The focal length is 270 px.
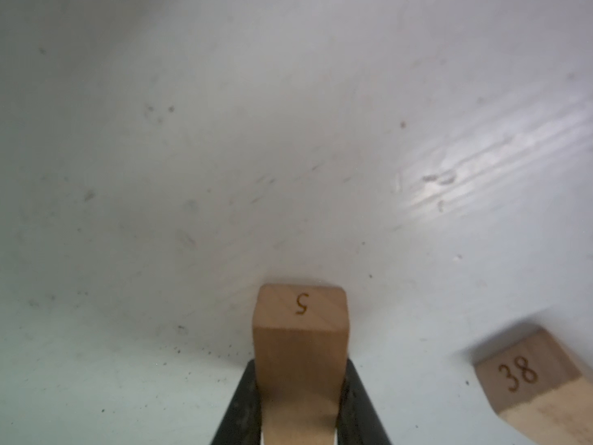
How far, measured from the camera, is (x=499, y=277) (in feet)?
0.230

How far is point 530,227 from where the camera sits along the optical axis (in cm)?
6.2

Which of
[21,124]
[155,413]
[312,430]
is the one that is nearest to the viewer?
[21,124]

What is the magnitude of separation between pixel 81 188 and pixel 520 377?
0.128m

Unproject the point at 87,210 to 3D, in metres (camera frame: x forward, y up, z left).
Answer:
(0.073, 0.003, 0.055)

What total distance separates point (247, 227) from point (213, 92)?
0.099ft

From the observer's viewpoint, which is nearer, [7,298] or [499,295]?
[499,295]

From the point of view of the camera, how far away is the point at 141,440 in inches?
5.41

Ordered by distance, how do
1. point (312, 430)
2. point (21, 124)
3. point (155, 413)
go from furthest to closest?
point (155, 413) → point (312, 430) → point (21, 124)

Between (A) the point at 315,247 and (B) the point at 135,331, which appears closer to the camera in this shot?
(A) the point at 315,247

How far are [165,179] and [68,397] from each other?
120mm

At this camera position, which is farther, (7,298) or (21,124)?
(7,298)

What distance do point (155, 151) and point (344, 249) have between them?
5.0cm

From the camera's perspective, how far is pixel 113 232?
0.076m

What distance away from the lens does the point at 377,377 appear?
95 mm

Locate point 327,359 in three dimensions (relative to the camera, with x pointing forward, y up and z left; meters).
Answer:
(0.074, -0.034, -0.009)

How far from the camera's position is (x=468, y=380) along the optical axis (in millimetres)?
91

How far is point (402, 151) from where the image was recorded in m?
0.057

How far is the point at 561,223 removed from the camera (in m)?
0.061

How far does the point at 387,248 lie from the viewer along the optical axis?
0.070 meters

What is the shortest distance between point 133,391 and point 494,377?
133 millimetres

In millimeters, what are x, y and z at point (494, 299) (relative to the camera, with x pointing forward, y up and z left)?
(74, -20, -54)

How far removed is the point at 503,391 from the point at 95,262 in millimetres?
124
